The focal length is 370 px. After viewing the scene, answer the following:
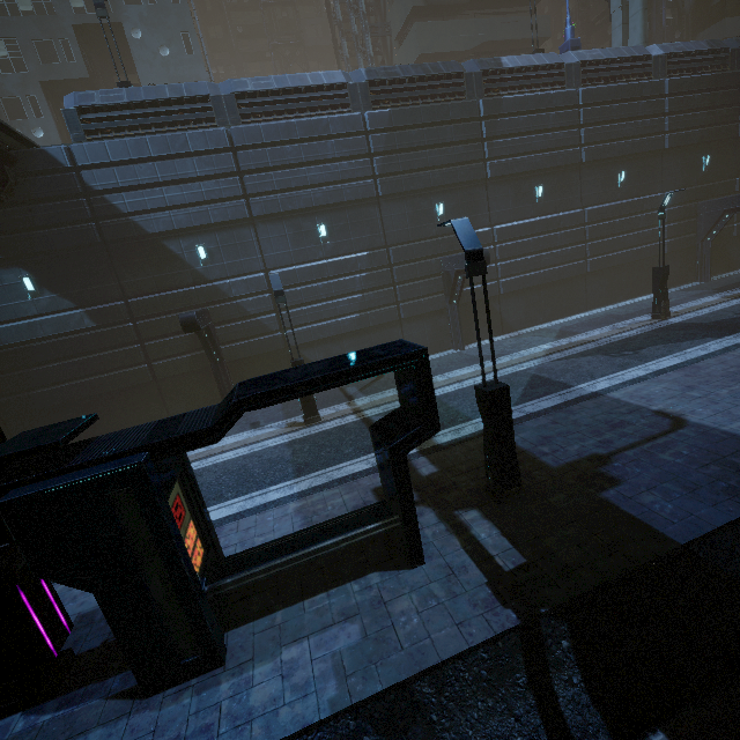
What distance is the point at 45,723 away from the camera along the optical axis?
17.0 ft

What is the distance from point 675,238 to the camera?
23.3m

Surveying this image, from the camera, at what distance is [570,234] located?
2106cm

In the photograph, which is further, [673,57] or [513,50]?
[513,50]

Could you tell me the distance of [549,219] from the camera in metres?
20.5

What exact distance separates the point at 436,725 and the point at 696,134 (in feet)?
104

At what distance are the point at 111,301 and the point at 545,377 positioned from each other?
18024 mm

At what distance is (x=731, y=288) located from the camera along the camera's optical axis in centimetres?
2089

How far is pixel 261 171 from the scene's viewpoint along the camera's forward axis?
16312 millimetres

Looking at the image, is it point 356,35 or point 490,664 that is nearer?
point 490,664

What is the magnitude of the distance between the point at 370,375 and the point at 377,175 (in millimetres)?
15185

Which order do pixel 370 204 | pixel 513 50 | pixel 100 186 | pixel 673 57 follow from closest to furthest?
pixel 100 186 → pixel 370 204 → pixel 673 57 → pixel 513 50

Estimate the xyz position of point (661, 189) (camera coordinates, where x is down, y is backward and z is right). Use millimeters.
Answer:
(-11019, -22531, 17779)

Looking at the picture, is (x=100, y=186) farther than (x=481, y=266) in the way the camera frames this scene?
Yes

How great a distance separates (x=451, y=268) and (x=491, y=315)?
4325 millimetres

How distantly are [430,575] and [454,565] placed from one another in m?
0.45

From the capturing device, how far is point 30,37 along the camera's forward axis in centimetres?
2366

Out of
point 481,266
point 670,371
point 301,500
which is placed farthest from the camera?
point 670,371

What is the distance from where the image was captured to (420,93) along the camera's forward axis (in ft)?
58.1

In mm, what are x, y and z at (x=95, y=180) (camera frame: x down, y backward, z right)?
(-7445, -14570, -10814)

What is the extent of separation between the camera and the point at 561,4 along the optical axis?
39.7m

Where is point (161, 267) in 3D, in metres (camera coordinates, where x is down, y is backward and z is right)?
(-4.42, -15.97, -9.01)

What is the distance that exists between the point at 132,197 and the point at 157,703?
16.7 meters
